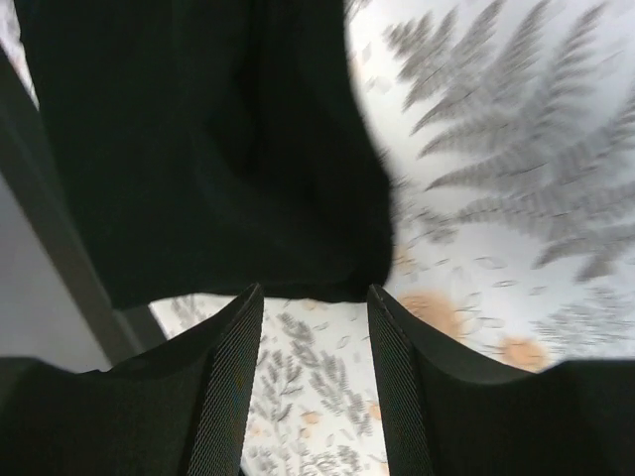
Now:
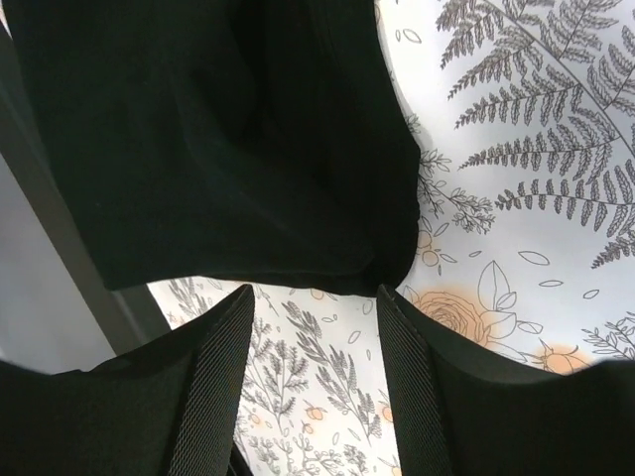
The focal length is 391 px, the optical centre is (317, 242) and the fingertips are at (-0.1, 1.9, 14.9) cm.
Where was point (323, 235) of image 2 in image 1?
[314, 250]
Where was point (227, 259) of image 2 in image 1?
[228, 275]
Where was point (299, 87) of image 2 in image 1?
[289, 128]
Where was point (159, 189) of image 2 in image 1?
[167, 217]
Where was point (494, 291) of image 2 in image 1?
[460, 292]
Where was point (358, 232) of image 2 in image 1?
[342, 247]
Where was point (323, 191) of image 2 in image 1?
[312, 214]
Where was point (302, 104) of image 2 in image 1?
[292, 142]
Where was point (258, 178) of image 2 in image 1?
[259, 206]
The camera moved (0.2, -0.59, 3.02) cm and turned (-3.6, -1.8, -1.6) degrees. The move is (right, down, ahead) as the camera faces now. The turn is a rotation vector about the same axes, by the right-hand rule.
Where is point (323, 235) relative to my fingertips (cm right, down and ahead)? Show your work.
Match in image 1: (314, 250)
Lens distortion: small
Without the rotation = (314, 250) rotated by (3.6, 1.8, 1.6) degrees = (326, 226)
Parallax in y = 226 - 235 = -9 px, too small to triangulate
Depth by eye: about 16.9 cm
Right of the camera = (x - centre x) * depth / focal length = (323 - 317) * 16.9 / 391 = 0.3 cm
Down from the camera = (y - centre y) * depth / focal length = (235 - 242) * 16.9 / 391 = -0.3 cm
From the fingertips = (right, down, depth) - fingertips = (0.3, -0.3, 16.9) - (-0.1, 1.9, 14.9) = (0.4, -2.2, 2.0) cm
Between the fingers? no
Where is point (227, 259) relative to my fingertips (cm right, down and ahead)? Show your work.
Match in image 1: (228, 275)
Lens distortion: small
Without the rotation = (228, 275) rotated by (3.6, 1.8, 1.6) degrees = (241, 248)
Parallax in x = 241 - 227 = 14 px
Pixels from centre = 241 - 317 = -76 px
Depth = (focal length * move right - pixels from centre * move ahead) / parallax = (391 * 0.2 - (-76) * 3.02) / 14 = (78.2 - (-229.52)) / 14 = 307.72 / 14 = 22.0 cm
Right of the camera = (x - centre x) * depth / focal length = (227 - 317) * 22.0 / 391 = -5.1 cm
Down from the camera = (y - centre y) * depth / focal length = (259 - 242) * 22.0 / 391 = 1.0 cm
From the fingertips = (right, down, depth) - fingertips = (-5.1, 1.0, 22.0) - (-0.1, 1.9, 14.9) = (-5.0, -0.9, 7.1) cm
Between the fingers? no
